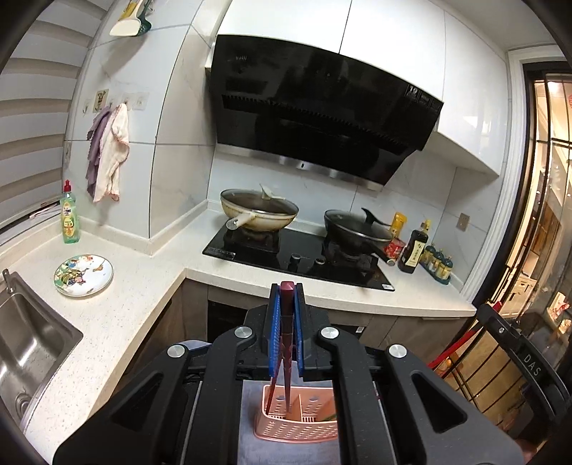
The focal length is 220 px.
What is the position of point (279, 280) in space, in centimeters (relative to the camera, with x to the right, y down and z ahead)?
(-2.4, 15.7, 70.9)

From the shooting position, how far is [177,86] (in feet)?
1.65

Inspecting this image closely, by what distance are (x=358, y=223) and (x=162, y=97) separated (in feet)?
2.75

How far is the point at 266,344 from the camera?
74mm

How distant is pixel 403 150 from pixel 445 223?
2.168 ft

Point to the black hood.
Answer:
(322, 118)

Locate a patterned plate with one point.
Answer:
[83,274]

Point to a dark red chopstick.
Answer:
(286, 343)

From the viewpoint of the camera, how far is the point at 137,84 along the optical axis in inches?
17.26

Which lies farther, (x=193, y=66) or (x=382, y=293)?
(x=382, y=293)

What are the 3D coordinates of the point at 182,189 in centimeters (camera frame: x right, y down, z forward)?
(-41.9, -17.3, 80.1)

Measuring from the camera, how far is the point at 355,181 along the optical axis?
1.07 metres

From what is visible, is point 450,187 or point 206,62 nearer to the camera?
point 206,62

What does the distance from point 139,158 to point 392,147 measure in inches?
38.67

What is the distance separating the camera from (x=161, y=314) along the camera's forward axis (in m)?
0.49

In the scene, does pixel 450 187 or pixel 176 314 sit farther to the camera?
pixel 450 187

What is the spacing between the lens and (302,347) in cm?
7.4

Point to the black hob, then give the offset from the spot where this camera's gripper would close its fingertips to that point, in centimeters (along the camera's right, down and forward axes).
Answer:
[297,258], offset (3.8, 5.8, 66.5)

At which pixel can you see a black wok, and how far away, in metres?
[358, 229], 0.823 metres

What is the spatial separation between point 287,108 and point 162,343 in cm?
94.9

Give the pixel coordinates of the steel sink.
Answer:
(32, 351)

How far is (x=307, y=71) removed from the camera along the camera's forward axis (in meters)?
0.61

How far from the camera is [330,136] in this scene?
0.91 metres
